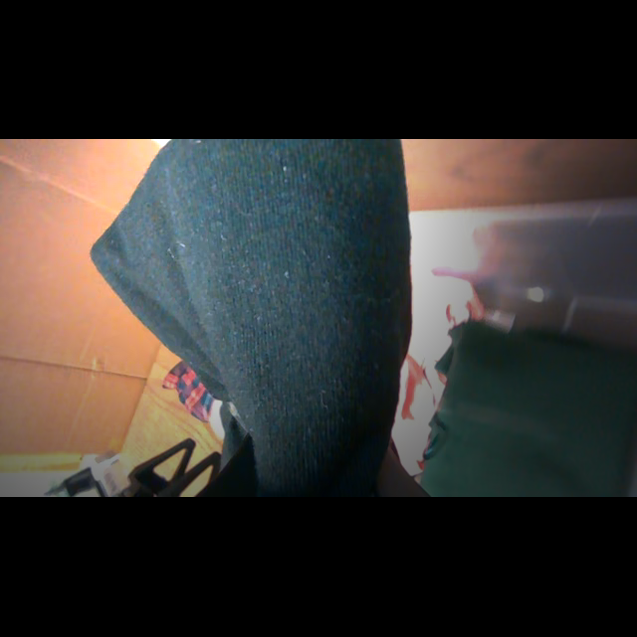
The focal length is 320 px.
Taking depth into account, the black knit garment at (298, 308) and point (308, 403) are 0.018 m apart.
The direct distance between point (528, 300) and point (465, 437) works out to 0.148 m.
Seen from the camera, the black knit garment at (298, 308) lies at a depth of 0.065 m.
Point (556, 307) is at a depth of 0.299 m.
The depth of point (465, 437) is 0.312 m.
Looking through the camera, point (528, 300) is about 0.316 m away.
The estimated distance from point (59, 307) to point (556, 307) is 0.915 m.
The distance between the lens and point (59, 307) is 0.727 m.
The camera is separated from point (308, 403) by 0.061 m.
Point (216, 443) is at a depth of 0.590 m.
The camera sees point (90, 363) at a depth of 0.791 m.
